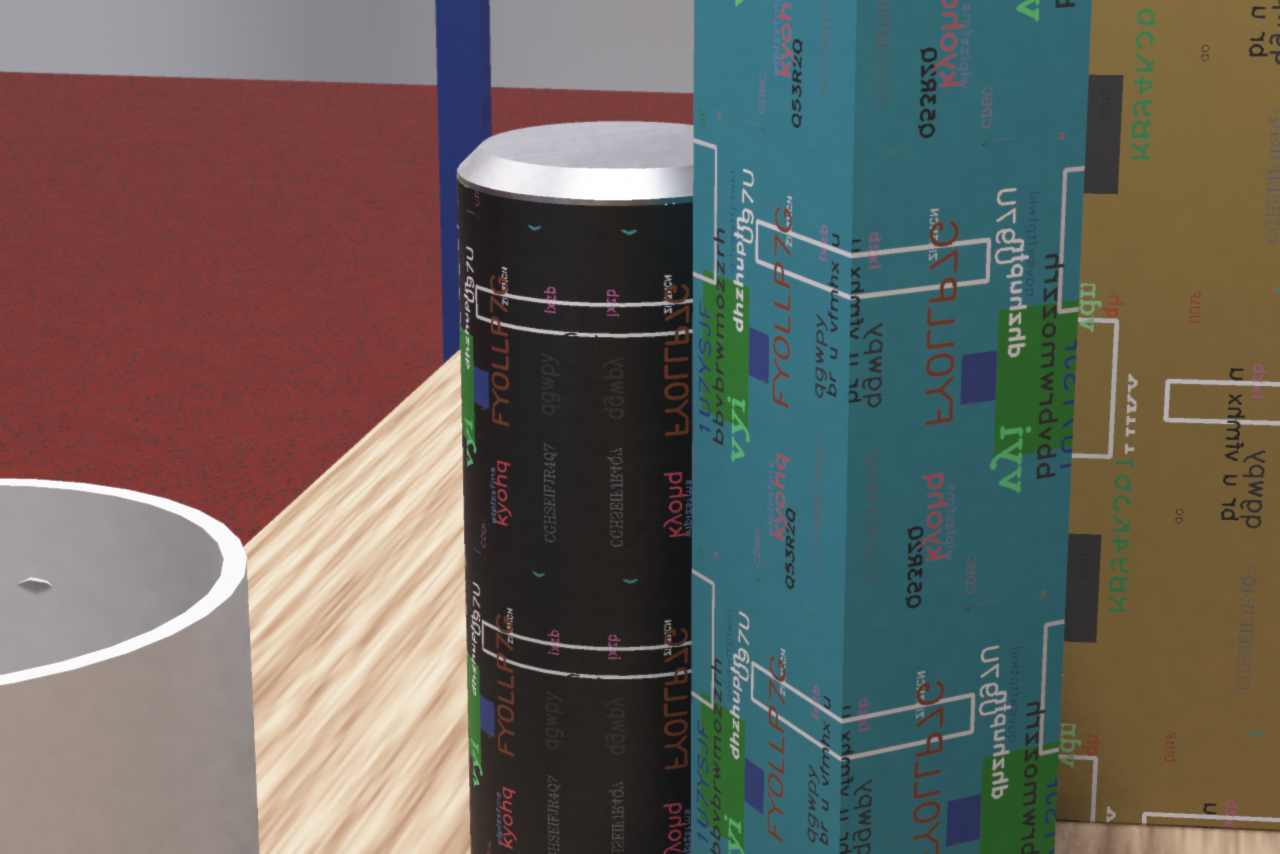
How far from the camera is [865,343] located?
373 mm

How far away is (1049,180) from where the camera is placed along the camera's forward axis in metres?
0.380

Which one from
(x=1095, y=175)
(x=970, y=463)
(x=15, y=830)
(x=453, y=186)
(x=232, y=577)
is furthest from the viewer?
(x=453, y=186)

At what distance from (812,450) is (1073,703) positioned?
138 millimetres

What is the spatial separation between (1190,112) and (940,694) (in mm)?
131

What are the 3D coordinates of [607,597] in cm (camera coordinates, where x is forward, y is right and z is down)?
(43.9, -0.5, 2.8)

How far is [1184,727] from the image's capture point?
50.1 cm

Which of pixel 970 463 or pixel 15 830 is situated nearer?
pixel 15 830

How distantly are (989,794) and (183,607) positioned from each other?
122 millimetres

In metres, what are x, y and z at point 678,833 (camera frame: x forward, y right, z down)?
(0.453, 0.006, 0.068)

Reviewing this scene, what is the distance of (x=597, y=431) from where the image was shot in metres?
0.432

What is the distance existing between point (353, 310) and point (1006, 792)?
3.111 m

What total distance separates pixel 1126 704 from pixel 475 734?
124 millimetres

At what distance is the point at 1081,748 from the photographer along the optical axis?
1.654ft

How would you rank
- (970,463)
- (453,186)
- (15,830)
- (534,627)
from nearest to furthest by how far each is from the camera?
(15,830)
(970,463)
(534,627)
(453,186)

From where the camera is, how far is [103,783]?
33.0 centimetres

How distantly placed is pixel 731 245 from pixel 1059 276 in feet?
0.159

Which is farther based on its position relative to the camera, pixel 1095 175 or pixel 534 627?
pixel 1095 175

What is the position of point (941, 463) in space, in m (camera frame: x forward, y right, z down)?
(0.384, 0.043, 0.005)

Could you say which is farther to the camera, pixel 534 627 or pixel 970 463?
pixel 534 627

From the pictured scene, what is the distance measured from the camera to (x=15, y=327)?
339.5 cm

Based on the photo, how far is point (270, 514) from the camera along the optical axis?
265.8 centimetres

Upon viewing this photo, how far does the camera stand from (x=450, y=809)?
515 mm
